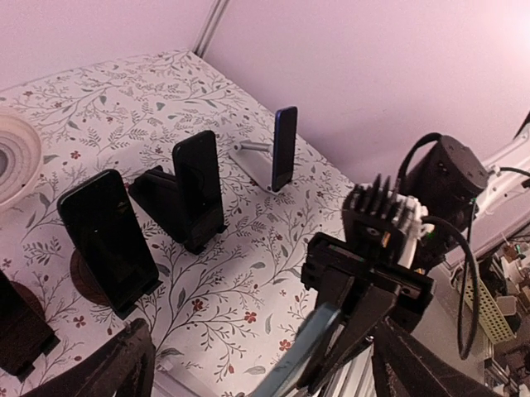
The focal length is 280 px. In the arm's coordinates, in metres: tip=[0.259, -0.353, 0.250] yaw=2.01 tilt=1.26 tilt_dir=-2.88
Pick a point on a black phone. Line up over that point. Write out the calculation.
Black phone: pixel (96, 212)
Going straight down, the gripper lands at: (156, 378)
Offset right in the image ≈ -0.098 m
Offset up in the image ≈ 0.118 m
Image right, in the arm's axes = (cos(yaw), sin(yaw)) = (cos(2.01), sin(2.01)) = (-0.425, 0.905)
Image up, in the arm's axes = (-sin(yaw), cos(yaw)) = (-0.905, -0.425)
Move = offset right × image right + offset up × image up = -0.098 × (-0.425, 0.905) + 0.118 × (-0.905, -0.425) = (-0.065, -0.139) m
Goal = tip + move = (0.259, -0.353) + (-0.065, -0.139) = (0.194, -0.492) m
Length of the move = √((-0.065)² + (-0.139)²) = 0.153 m
Already lined up (within 0.02 m)? 0.153 ≥ 0.02, so no
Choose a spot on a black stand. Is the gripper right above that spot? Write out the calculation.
Black stand: pixel (155, 189)
Going straight down, the gripper lands at: (156, 378)
Offset right in the image ≈ -0.054 m
Offset up in the image ≈ 0.247 m
Image right, in the arm's axes = (cos(yaw), sin(yaw)) = (cos(2.01), sin(2.01)) = (-0.425, 0.905)
Image up, in the arm's axes = (-sin(yaw), cos(yaw)) = (-0.905, -0.425)
Move = offset right × image right + offset up × image up = -0.054 × (-0.425, 0.905) + 0.247 × (-0.905, -0.425) = (-0.201, -0.154) m
Goal = tip + move = (0.259, -0.353) + (-0.201, -0.154) = (0.058, -0.507) m
Length of the move = √((-0.201)² + (-0.154)²) = 0.253 m
Lined up (within 0.02 m)? 0.253 ≥ 0.02, so no
